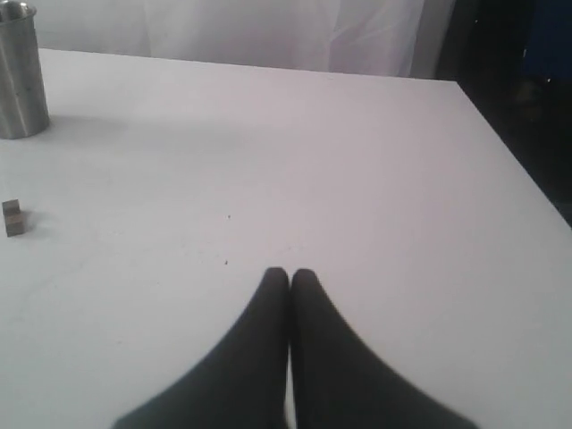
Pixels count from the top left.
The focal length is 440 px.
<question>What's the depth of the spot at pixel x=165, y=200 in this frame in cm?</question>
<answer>The spot at pixel x=165, y=200 sits about 42.2 centimeters away.</answer>
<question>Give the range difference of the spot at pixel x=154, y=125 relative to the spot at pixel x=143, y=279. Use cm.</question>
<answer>I'd say 20.5 centimeters.</answer>
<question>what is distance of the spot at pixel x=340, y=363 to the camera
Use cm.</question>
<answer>Maybe 7.4 centimeters.</answer>
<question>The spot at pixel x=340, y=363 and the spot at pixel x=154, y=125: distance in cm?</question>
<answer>Straight line: 51.3 centimeters.</answer>
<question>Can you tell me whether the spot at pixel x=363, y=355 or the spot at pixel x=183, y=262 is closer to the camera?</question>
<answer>The closer one is the spot at pixel x=363, y=355.</answer>
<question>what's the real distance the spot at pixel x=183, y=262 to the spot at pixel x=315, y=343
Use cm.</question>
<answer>Somewhere around 29.1 centimeters.</answer>
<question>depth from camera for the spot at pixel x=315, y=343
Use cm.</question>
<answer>8.1 centimeters.</answer>
